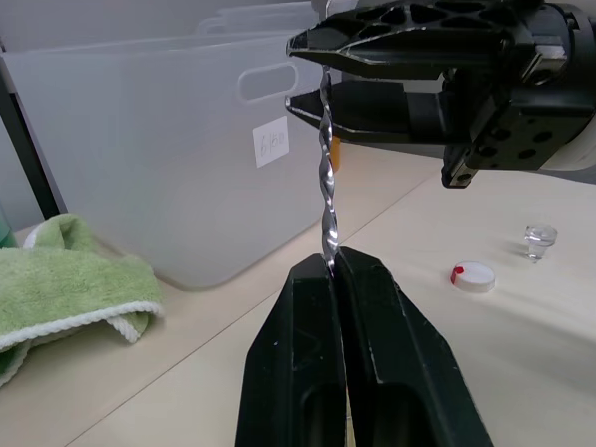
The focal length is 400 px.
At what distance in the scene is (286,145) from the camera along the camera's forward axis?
416 millimetres

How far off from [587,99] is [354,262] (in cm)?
11.2

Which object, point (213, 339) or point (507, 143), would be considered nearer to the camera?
point (507, 143)

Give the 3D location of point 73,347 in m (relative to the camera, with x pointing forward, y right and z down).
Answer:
(0.345, -0.199, 0.110)

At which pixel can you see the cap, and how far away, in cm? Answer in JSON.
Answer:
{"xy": [472, 276], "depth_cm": 37.7}

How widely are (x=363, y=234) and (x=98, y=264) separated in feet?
0.963

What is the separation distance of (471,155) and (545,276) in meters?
0.289

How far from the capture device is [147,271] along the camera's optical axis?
374 millimetres

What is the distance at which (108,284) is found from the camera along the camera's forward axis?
1.099ft

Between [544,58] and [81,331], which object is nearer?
[544,58]

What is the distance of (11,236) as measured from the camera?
0.430 m

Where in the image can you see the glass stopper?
(540, 236)

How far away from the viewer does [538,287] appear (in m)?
0.371

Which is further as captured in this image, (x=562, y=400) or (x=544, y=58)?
(x=562, y=400)

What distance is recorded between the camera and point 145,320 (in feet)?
1.167

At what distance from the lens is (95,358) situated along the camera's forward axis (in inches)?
13.09

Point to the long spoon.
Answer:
(326, 177)

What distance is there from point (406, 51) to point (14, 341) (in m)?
0.323

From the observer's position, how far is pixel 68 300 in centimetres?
31.9

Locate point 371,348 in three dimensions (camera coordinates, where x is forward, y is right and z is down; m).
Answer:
(0.060, 0.011, 0.019)
